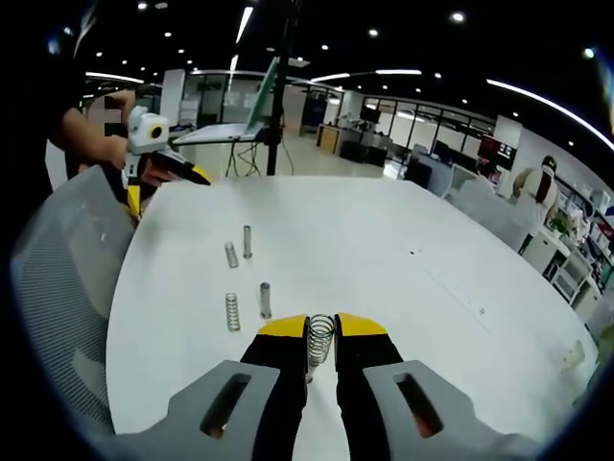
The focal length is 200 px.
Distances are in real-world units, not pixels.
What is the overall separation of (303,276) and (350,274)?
0.272 feet

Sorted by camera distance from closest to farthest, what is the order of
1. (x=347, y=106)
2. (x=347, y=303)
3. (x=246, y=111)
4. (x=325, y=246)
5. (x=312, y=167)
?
(x=347, y=303) < (x=325, y=246) < (x=312, y=167) < (x=246, y=111) < (x=347, y=106)

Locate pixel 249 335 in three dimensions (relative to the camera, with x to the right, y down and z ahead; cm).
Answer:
(-7.8, 13.2, 21.2)

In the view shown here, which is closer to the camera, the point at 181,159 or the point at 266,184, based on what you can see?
the point at 181,159

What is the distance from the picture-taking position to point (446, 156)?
12.907ft

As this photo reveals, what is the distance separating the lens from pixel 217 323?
0.214 metres

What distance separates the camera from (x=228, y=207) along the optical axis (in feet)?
1.517

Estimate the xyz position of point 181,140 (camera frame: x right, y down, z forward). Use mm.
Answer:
(-411, -265, 491)

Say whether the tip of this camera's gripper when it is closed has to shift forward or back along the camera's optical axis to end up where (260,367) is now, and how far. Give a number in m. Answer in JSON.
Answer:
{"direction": "back", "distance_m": 0.068}

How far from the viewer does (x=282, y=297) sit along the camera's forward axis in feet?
0.903

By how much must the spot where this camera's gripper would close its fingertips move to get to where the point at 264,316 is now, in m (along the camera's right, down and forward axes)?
(-0.070, 0.055, 0.115)

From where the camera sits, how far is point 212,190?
53.2 centimetres

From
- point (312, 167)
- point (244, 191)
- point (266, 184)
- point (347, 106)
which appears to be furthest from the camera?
point (347, 106)

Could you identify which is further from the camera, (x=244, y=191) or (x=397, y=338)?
(x=244, y=191)

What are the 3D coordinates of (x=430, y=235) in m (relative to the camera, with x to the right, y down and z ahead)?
(0.334, 0.027, 0.524)

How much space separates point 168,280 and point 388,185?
88.9cm

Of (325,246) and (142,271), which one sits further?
(325,246)

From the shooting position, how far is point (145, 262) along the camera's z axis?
0.255 m

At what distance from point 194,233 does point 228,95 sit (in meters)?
5.954

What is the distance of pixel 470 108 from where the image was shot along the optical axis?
3.571 m

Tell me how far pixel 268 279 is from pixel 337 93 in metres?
6.598

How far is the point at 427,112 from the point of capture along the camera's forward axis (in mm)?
4643

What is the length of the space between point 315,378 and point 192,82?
255.47 inches

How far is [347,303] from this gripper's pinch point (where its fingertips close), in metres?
0.173

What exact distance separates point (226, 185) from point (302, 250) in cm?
35.8

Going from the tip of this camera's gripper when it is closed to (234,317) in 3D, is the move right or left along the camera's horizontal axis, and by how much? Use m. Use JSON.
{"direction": "left", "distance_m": 0.106}

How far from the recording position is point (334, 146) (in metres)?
4.964
